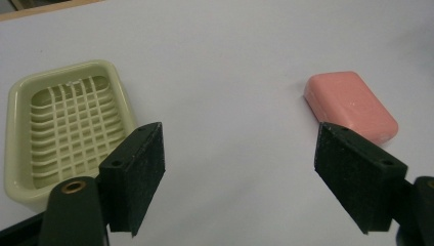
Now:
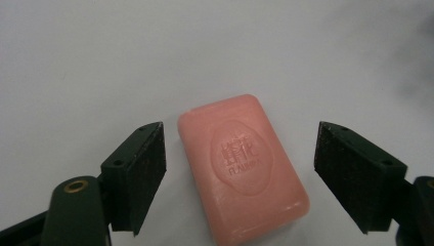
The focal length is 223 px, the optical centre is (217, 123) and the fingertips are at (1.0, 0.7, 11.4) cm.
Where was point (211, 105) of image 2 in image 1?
[331, 74]
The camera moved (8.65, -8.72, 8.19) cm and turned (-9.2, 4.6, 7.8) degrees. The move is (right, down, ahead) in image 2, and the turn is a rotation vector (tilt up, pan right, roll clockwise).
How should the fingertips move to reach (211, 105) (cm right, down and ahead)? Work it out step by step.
Match in image 1: (331, 74)
Lens distortion: small
Corrected for the turn = (331, 74) rotated by (9.2, -4.6, -7.8) degrees = (305, 23)
Disparity in x = 305 - 211 = 94 px
Pixels from centre = 305 - 217 = 88 px
Depth = (focal length * move right - pixels from centre * move ahead) / disparity = (223 * 8.65 - 88 * 8.19) / 94 = (1928.95 - 720.72) / 94 = 1208.23 / 94 = 12.9 cm
Right of the camera = (x - centre x) * depth / focal length = (211 - 217) * 12.9 / 223 = -0.3 cm
Down from the camera = (y - centre y) * depth / focal length = (105 - 123) * 12.9 / 223 = -1.0 cm
Offset = (right, down, depth) - fingertips = (-0.3, -1.0, 12.9) - (1.0, 0.7, 11.4) = (-1.3, -1.7, 1.5) cm
Would closing now pinch that exact spot? no
